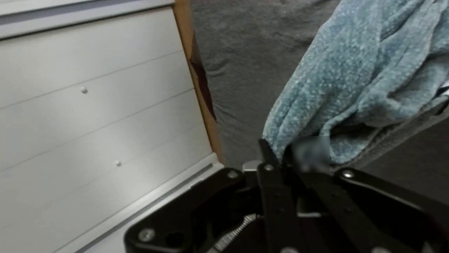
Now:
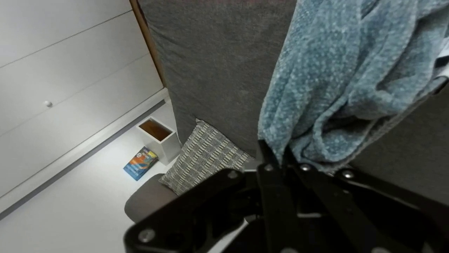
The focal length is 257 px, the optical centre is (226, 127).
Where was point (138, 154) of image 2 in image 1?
hidden
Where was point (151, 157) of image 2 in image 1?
hidden
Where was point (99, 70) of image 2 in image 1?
[162, 136]
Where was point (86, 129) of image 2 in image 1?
[143, 187]
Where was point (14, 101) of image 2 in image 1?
[93, 160]
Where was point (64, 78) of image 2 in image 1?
[133, 142]
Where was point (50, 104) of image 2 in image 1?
[119, 164]
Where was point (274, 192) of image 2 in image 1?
on the gripper
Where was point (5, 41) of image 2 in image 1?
[98, 113]
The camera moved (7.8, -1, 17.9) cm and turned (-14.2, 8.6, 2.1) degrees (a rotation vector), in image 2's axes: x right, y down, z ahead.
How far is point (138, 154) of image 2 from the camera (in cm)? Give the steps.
Match in image 1: hidden, so can't triangulate
Depth ≈ 289.6 cm
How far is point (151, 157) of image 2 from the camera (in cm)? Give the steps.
Match in image 1: hidden, so can't triangulate
Depth ≈ 287.0 cm
